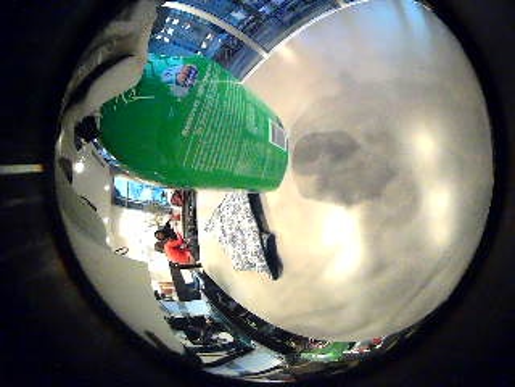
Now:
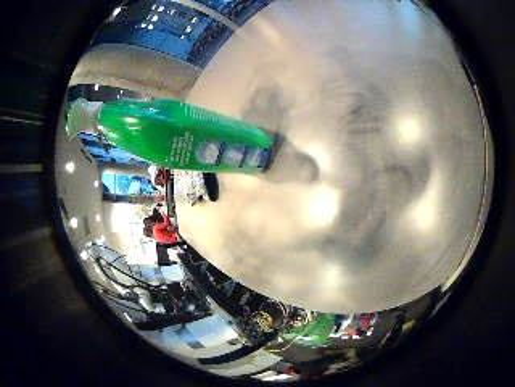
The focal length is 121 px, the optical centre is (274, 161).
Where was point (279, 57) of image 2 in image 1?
[372, 126]
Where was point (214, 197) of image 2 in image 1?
[275, 273]
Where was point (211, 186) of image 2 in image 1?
[270, 262]
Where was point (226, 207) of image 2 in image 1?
[293, 287]
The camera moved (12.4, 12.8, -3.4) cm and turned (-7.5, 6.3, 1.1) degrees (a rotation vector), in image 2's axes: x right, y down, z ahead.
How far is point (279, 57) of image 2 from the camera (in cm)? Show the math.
Match in image 1: (372, 126)
Lens distortion: too large to triangulate
Estimated depth: about 19.3 cm
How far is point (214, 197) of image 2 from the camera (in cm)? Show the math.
Match in image 1: (275, 273)
Lens distortion: too large to triangulate
Estimated depth: about 26.4 cm
